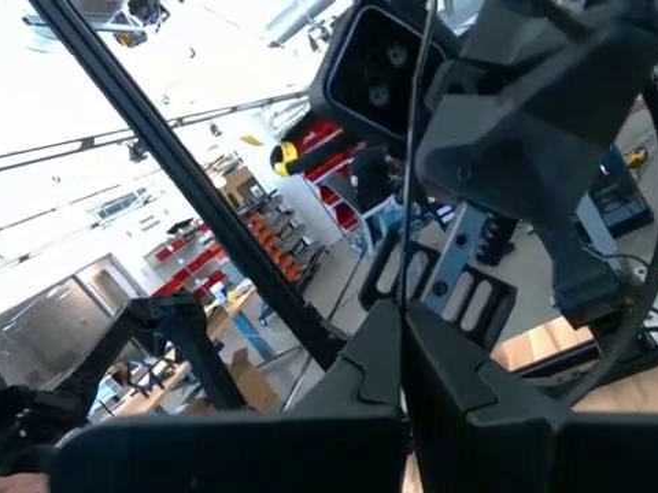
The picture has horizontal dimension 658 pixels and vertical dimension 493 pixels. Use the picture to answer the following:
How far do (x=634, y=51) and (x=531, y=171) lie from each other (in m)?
0.050

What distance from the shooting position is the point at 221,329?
336.4cm

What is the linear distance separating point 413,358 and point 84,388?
2.057ft

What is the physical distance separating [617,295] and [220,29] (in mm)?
4826

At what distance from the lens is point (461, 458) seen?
6.3cm

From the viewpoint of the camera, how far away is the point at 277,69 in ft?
15.874

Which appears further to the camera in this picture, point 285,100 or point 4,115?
point 285,100

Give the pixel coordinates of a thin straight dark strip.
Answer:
[406,230]

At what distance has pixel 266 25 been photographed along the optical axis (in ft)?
15.000

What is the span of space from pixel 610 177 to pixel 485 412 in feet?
9.636

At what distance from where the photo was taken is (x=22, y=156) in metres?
3.251

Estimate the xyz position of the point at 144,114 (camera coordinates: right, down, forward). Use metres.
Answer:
(-0.241, -0.175, 0.604)

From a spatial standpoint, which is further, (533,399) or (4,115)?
(4,115)

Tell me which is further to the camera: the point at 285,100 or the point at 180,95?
the point at 285,100

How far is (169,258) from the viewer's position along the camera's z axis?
4.284 m

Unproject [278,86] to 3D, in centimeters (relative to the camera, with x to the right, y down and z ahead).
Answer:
(-53.2, -173.8, 487.3)

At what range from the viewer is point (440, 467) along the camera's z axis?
74 millimetres

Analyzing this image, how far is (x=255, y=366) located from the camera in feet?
12.304
